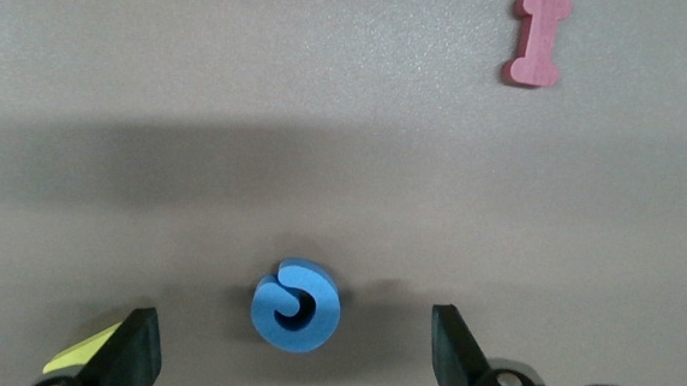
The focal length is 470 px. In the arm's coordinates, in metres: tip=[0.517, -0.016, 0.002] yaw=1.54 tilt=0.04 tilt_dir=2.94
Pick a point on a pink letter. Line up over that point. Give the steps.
Pink letter: pixel (542, 10)
Going straight down, the gripper lands at: (296, 310)
Offset right in the picture ≈ 0.087 m
Offset up in the picture ≈ 0.105 m
Picture right, in the arm's axes = (cos(yaw), sin(yaw)) = (cos(1.54), sin(1.54)) = (0.031, 1.000)
Picture up, in the arm's axes = (-sin(yaw), cos(yaw)) = (-1.000, 0.031)
Move = offset right * picture right + offset up * picture up = 0.087 * (0.031, 1.000) + 0.105 * (-1.000, 0.031) = (-0.102, 0.090) m
Target = tip + move = (0.517, -0.016) + (-0.102, 0.090) = (0.415, 0.074) m
Length of the move = sqrt((-0.102)^2 + 0.090^2) = 0.136 m
Lined up already (within 0.02 m)? 0.136 >= 0.02, so no
